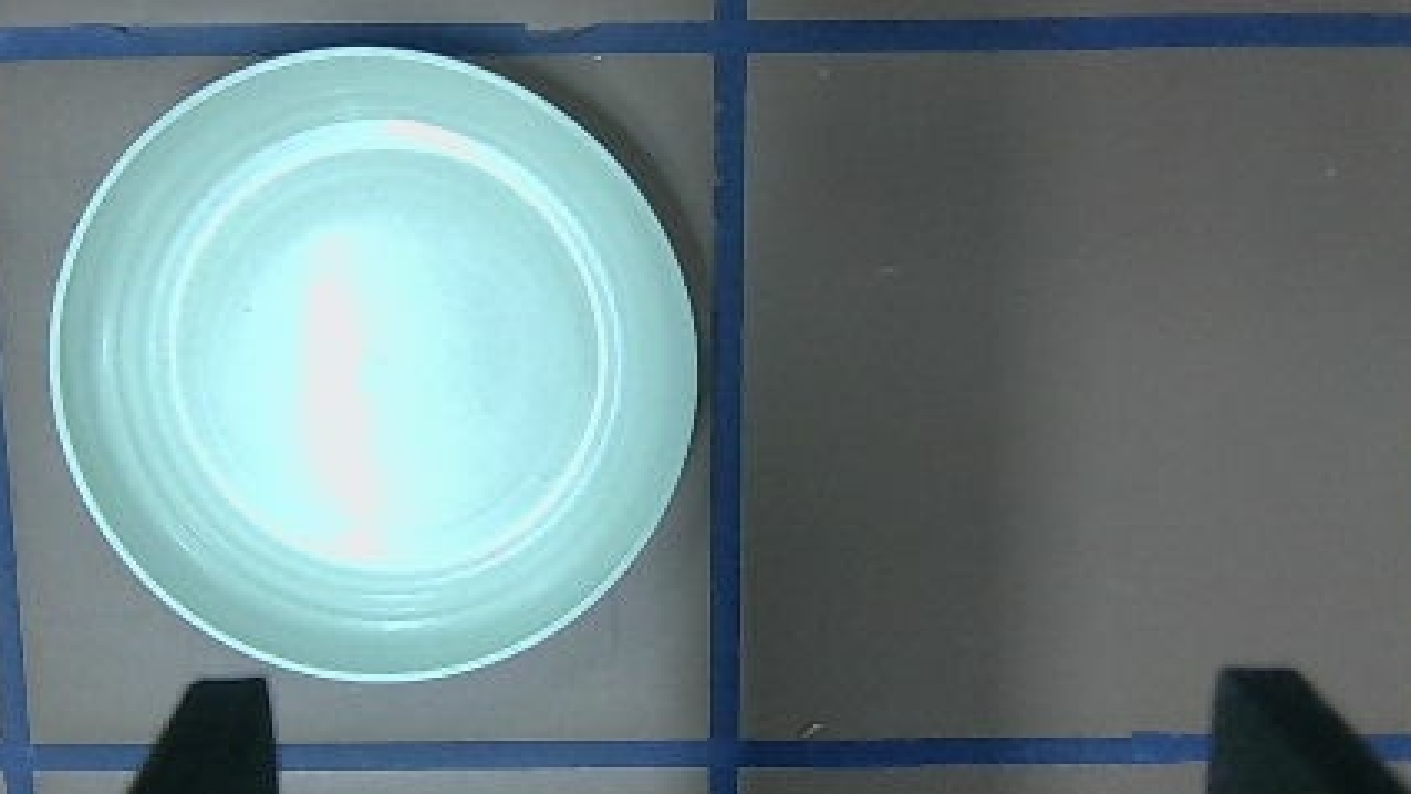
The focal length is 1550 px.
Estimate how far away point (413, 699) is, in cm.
52.2
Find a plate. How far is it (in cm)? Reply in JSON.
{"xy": [376, 330], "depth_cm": 49.3}
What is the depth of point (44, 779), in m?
0.528
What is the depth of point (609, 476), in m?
0.494
